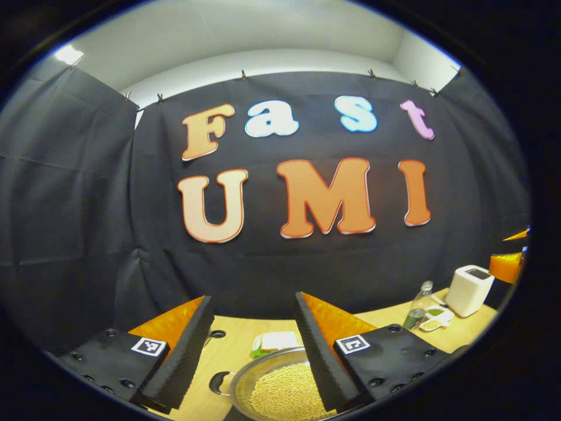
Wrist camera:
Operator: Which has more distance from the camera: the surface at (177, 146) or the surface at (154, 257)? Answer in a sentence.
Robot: The surface at (177, 146) is more distant.
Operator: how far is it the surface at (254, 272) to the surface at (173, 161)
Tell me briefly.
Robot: 67.3 cm
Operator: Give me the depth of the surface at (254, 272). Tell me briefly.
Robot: Looks like 66.1 cm.
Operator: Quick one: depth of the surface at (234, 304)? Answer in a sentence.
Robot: That's 67.3 cm.
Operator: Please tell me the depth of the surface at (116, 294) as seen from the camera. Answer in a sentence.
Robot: That's 41.5 cm.
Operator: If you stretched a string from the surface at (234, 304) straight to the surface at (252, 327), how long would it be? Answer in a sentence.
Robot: The distance is about 14.3 cm.
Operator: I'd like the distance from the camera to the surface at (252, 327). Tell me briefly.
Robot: Roughly 58.0 cm.
